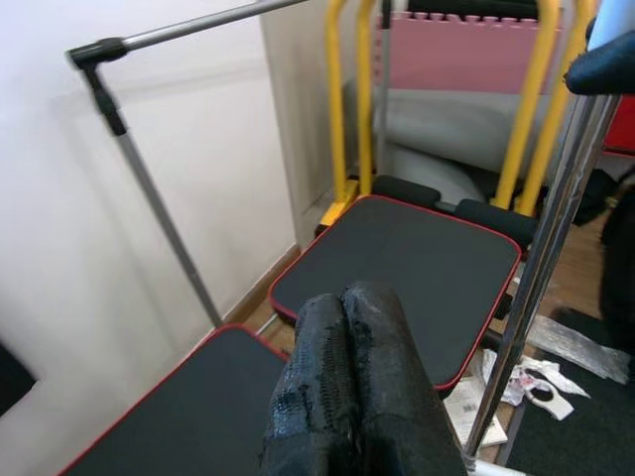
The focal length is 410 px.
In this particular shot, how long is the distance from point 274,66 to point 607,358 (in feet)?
3.278

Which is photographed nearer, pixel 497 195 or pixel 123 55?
pixel 123 55

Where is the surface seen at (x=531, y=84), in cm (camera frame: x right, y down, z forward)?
(48.5, -35.6, 93.6)

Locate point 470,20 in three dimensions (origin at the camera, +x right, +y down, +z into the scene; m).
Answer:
(0.431, -0.635, 1.173)

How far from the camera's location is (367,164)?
1247 millimetres

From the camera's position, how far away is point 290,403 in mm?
65

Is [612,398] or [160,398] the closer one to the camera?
[160,398]

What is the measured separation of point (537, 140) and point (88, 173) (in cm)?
103.7

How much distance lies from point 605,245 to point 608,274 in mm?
122

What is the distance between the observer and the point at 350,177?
4.532 ft

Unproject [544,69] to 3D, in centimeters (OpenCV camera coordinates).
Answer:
(50.5, -38.3, 91.8)

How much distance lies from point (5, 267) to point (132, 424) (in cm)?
31.4

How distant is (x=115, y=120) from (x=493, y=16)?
3.636ft

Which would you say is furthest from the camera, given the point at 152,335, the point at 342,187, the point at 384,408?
the point at 342,187

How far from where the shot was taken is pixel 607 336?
3.085ft

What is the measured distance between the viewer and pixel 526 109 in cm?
97.5

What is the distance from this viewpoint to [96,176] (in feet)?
2.055

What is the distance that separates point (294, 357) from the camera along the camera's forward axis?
0.252 ft

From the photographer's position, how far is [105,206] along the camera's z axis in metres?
0.655

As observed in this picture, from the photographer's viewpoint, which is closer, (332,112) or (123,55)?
(123,55)

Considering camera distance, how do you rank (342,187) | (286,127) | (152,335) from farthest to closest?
(342,187) > (286,127) > (152,335)

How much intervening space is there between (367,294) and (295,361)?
0.071 ft

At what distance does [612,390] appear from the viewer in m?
0.851
